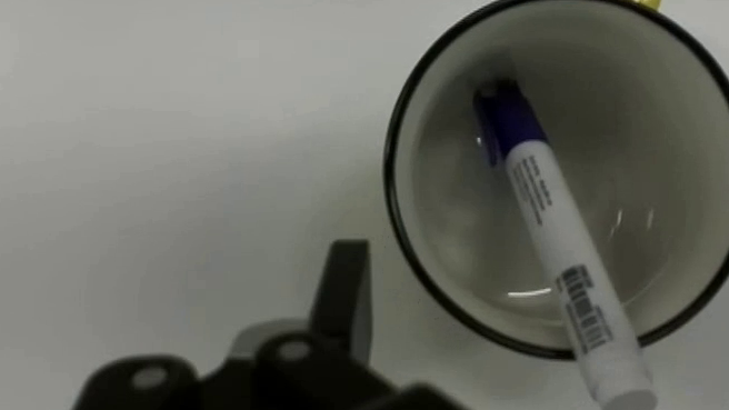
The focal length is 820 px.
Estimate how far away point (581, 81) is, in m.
0.254
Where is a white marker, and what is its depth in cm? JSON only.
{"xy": [597, 321], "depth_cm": 18.9}
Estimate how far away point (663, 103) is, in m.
0.233
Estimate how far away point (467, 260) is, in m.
0.279
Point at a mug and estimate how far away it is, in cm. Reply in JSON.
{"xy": [627, 88], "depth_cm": 24.3}
